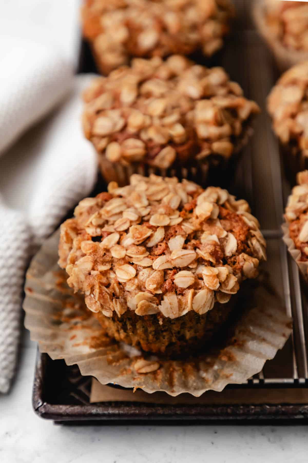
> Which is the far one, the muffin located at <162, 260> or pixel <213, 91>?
pixel <213, 91>
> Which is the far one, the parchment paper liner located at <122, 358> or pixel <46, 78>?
pixel <46, 78>
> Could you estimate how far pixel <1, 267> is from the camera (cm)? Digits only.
35.9
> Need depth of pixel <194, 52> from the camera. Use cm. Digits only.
42.9
